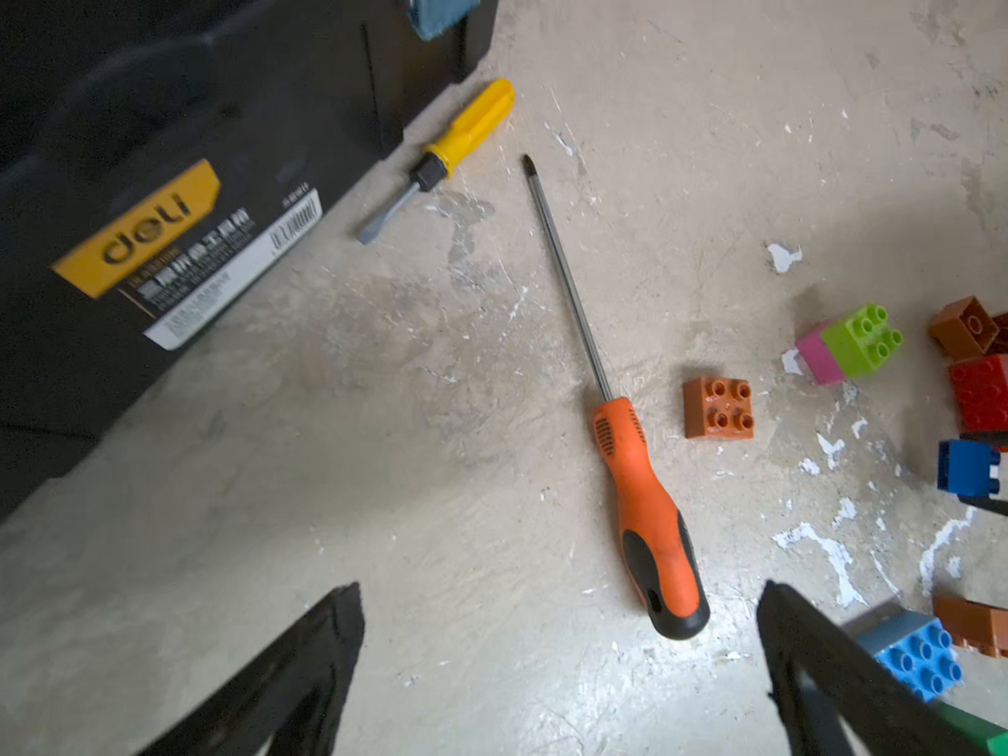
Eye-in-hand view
The orange screwdriver and the red brick located at (986, 393): which is further from the camera?
The red brick.

How wide does the hand have to open to take the orange-brown brick located at (717, 407)? [centimetres] Roughly is fine.
About 4cm.

The red brick located at (986, 393) from the orange-brown brick located at (717, 407), distance? [centimetres] Roughly is fine.
About 22cm.

